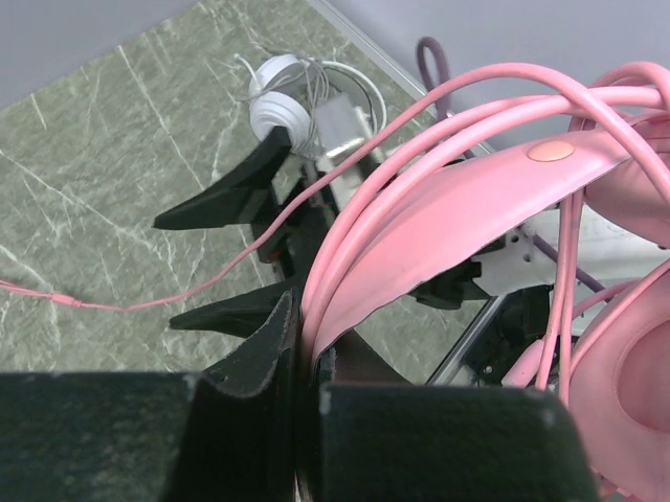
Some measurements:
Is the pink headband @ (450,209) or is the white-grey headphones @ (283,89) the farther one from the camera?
The white-grey headphones
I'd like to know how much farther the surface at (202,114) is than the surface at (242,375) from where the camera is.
~0.568 m
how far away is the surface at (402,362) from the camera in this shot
~0.589 m
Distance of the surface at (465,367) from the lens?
~0.604 m
